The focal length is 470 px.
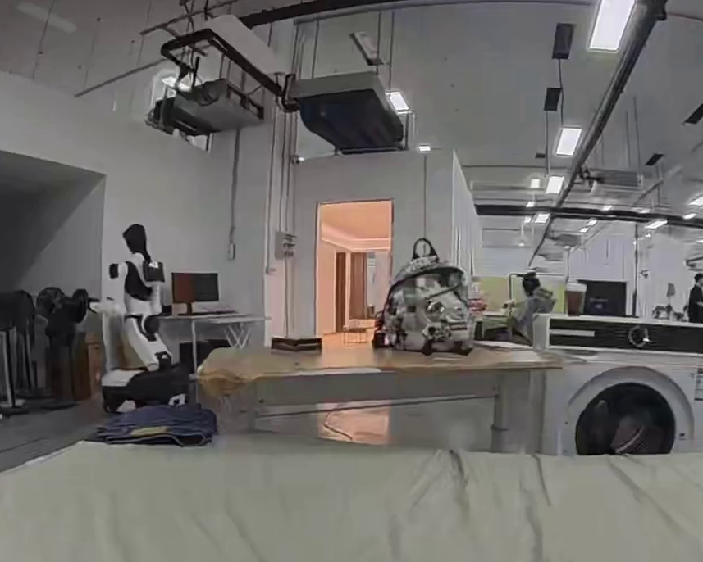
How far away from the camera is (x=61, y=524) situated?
20.31 inches

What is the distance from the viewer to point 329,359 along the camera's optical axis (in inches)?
46.54

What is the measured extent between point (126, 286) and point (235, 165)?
3.445 metres

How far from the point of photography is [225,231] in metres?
6.536

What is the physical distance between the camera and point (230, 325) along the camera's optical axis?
19.446 feet

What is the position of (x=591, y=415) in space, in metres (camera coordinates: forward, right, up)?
(1.322, 0.771, -0.415)

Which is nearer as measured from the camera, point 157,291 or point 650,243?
point 157,291

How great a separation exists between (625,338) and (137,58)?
614.9cm

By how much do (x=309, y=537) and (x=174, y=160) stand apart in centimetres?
615.1

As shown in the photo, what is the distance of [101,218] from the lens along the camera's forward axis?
4.693 meters

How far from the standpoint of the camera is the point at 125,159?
506.8cm

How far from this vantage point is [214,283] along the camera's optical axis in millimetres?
5988

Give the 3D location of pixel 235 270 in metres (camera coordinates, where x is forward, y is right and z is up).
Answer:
(6.438, -1.601, 0.177)

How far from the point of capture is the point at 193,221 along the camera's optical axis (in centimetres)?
613.8

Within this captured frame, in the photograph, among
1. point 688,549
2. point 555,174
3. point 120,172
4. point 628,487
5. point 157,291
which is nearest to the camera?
point 688,549

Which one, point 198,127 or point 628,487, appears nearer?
point 628,487

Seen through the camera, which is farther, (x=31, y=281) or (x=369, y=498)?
(x=31, y=281)

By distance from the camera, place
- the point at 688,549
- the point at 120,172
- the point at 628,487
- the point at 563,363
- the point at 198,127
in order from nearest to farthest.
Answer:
the point at 688,549 → the point at 628,487 → the point at 563,363 → the point at 120,172 → the point at 198,127

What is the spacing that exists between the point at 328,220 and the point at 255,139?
5.619 feet

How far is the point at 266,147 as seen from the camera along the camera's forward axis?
21.381 ft

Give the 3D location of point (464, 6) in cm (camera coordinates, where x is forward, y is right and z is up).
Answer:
(598.9, 143.4, 403.0)

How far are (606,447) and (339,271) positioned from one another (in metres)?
6.369

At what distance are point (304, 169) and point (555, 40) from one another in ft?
14.606
